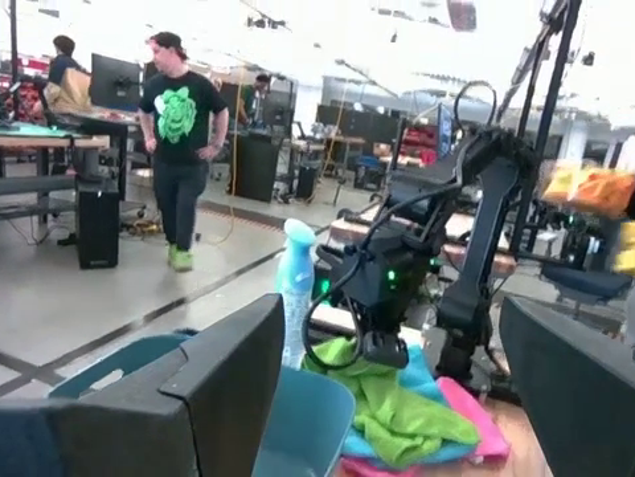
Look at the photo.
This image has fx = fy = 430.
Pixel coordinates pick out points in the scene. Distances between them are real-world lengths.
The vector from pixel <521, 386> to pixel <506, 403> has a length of 0.70 metres.
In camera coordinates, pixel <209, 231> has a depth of 4.65 metres.
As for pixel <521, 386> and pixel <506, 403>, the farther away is pixel <506, 403>.
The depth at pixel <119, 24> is 4.90 metres.
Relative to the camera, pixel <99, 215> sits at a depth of 3.22 metres.
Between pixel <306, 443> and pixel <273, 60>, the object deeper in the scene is pixel <273, 60>.
